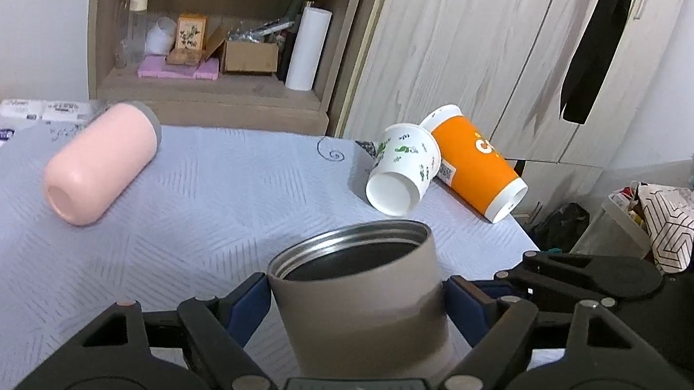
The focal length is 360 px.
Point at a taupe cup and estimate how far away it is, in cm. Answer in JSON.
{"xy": [356, 293], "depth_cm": 11.5}
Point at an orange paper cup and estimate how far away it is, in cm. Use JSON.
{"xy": [472, 168], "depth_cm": 37.2}
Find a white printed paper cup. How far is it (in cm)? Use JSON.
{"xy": [408, 159], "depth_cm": 32.3}
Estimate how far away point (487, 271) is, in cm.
31.4
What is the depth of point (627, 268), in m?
0.14
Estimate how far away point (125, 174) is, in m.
0.24
